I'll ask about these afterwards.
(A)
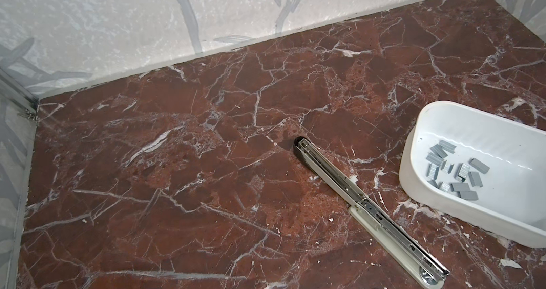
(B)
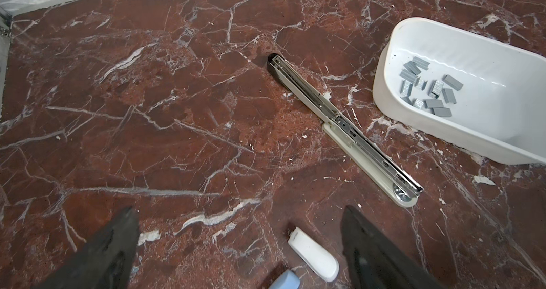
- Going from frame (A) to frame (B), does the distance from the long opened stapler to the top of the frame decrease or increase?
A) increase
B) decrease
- B
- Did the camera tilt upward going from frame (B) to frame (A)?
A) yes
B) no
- A
